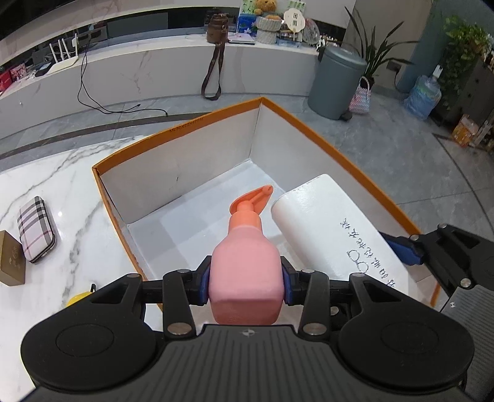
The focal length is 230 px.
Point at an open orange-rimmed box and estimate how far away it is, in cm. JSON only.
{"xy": [174, 131], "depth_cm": 20.9}
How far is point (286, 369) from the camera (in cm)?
4.5
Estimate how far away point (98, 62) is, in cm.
81.8
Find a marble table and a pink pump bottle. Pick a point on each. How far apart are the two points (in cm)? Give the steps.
Marble table: pixel (62, 173), depth ≈ 29.8 cm
Pink pump bottle: pixel (245, 272), depth ≈ 10.9 cm
Difference in the image plane ≈ 33.1 cm
Depth difference = 29.8 − 10.9 = 18.9 cm
Straight-line distance = √(difference in the image plane² + depth difference²) = √(33.1² + 18.9²) = 38.1 cm
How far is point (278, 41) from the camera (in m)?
1.06
